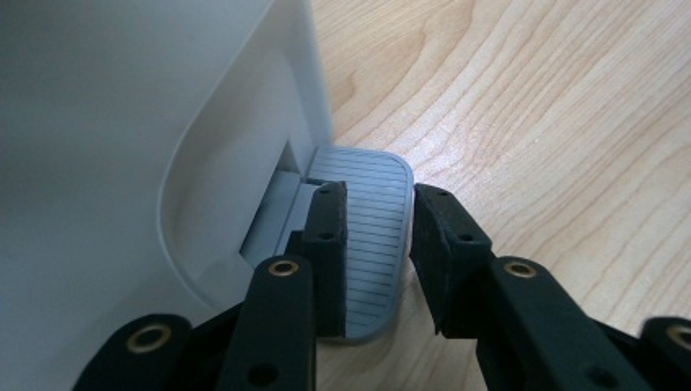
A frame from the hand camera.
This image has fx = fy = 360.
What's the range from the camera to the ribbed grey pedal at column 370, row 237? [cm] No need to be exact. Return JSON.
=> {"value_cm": 10}
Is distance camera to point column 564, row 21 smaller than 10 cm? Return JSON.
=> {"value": false}
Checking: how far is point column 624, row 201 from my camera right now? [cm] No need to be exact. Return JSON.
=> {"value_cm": 12}
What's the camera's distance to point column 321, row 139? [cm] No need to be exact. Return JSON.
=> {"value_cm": 13}
